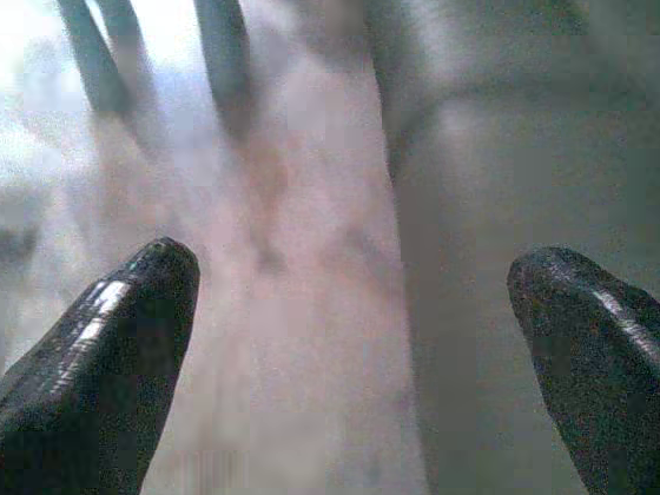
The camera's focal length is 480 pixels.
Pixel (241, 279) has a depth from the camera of 85cm.
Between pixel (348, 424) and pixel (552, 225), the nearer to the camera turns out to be pixel (552, 225).
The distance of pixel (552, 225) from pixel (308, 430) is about 50cm.
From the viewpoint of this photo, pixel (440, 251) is 43cm away.
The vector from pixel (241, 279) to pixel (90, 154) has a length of 45cm.
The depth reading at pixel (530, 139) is 43cm.
